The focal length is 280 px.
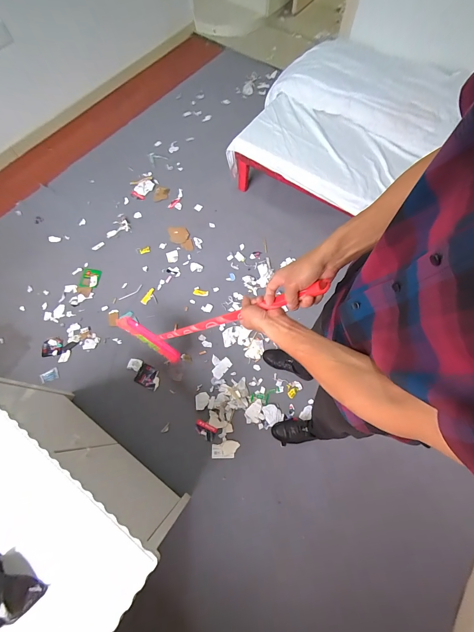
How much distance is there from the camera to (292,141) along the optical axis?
1398 millimetres

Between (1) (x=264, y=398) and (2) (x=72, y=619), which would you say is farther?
(1) (x=264, y=398)

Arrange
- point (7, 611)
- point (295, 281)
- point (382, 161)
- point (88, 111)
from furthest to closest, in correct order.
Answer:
1. point (88, 111)
2. point (382, 161)
3. point (7, 611)
4. point (295, 281)

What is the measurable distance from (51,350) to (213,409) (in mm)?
896

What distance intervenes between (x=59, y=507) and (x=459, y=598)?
1.503 m

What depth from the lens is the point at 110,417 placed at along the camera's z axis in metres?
1.273

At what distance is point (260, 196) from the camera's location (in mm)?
1881

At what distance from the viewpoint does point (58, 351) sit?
4.714ft

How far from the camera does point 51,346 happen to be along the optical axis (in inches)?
56.53

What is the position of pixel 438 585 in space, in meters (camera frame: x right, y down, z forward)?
(0.811, 1.083, 1.113)

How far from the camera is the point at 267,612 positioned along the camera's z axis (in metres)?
1.147

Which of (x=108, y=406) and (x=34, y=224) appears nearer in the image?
(x=108, y=406)

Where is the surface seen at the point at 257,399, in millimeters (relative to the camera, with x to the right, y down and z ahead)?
(99, 400, 1334)

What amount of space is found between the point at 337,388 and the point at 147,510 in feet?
3.452

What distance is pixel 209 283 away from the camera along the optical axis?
5.132ft

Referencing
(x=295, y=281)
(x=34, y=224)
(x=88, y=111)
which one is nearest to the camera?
(x=295, y=281)

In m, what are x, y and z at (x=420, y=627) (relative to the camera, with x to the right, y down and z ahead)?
(0.717, 1.220, 1.085)

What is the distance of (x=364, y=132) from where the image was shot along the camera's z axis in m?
1.453

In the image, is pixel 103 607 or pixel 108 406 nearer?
pixel 103 607

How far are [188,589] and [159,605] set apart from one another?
116mm

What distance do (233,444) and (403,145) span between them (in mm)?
1729

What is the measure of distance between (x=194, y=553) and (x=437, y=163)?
1.482 m

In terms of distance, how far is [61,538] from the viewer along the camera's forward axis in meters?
0.656
